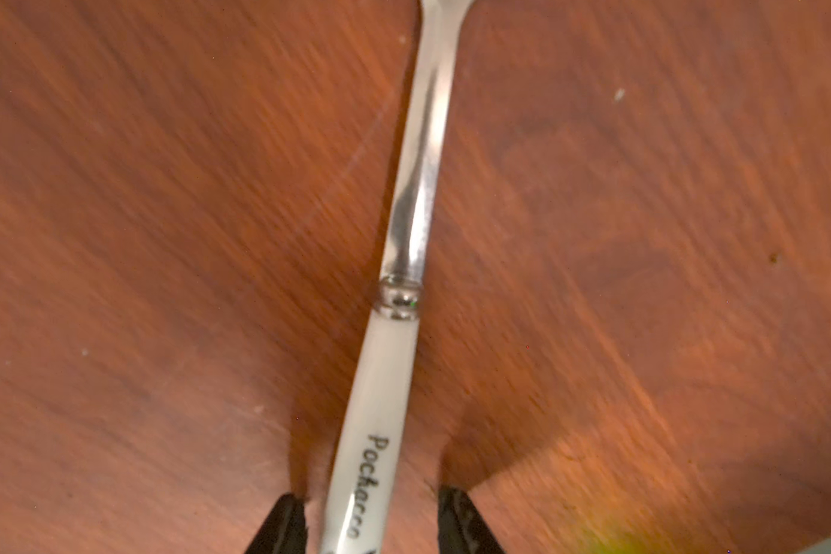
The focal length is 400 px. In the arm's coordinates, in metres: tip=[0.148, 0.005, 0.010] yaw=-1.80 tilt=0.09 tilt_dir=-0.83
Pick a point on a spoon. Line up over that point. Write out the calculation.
Spoon: at (369, 463)
Where the gripper would land: (379, 517)
Error right in the picture ≈ -0.002 m
Error up in the picture ≈ 0.022 m
Picture right, in the arm's axes = (cos(yaw), sin(yaw)) = (cos(-1.80), sin(-1.80)) = (-0.227, -0.974)
Picture up, in the arm's axes = (-sin(yaw), cos(yaw)) = (0.974, -0.227)
Move = error right × picture right + error up × picture up = -0.002 × (-0.227, -0.974) + 0.022 × (0.974, -0.227) = (0.022, -0.003) m
Target = tip + move = (0.148, 0.005) + (0.022, -0.003) = (0.170, 0.002) m
Distance to move = √(0.022² + (-0.003)²) = 0.022 m
Lined up before the move (within 0.02 m)? 0.022 ≥ 0.02, so no
